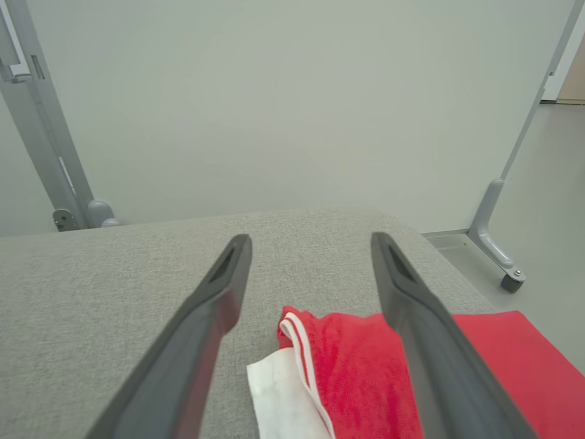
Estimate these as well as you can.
Q: For this photo, is the caster seen at (511, 281) or the garment seen at (354, 377) closer to the camera?
A: garment
Q: For this photo, is the point at (342, 99) or the point at (290, 335) closer to the camera?
A: point at (290, 335)
Q: For this photo, is the point at (348, 346) or the point at (416, 341) closer to the camera?
A: point at (416, 341)
Q: What's the range from the camera to the point at (214, 127) in metres?
A: 0.572
Q: Quick one: depth of the point at (224, 149) in metres?
A: 0.600
Q: If I'm looking through this camera, how far away is the point at (531, 42) in metres?
A: 0.600
Q: What's the straight distance from the point at (224, 149) over to the point at (348, 346) in metres?
A: 0.495
